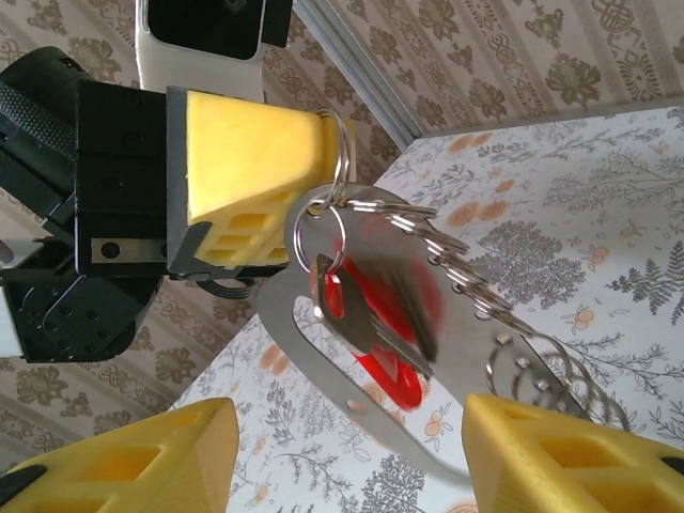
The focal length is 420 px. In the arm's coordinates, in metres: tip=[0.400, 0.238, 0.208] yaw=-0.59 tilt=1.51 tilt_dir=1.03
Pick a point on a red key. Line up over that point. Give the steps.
Red key: at (393, 369)
Spot straight below the gripper: below the picture
Error right in the picture ≈ 0.008 m
Error up in the picture ≈ 0.017 m
Picture right, in the arm's axes = (cos(yaw), sin(yaw)) = (cos(-0.59), sin(-0.59)) = (0.831, -0.556)
Picture up, in the arm's axes = (-sin(yaw), cos(yaw)) = (0.556, 0.831)
Move = error right × picture right + error up × picture up = 0.008 × (0.831, -0.556) + 0.017 × (0.556, 0.831) = (0.016, 0.010) m
Target = tip + move = (0.400, 0.238) + (0.016, 0.010) = (0.416, 0.248) m
Distance to move = √(0.016² + 0.010²) = 0.019 m
Already lined up (within 0.02 m)? 0.019 < 0.02, so yes
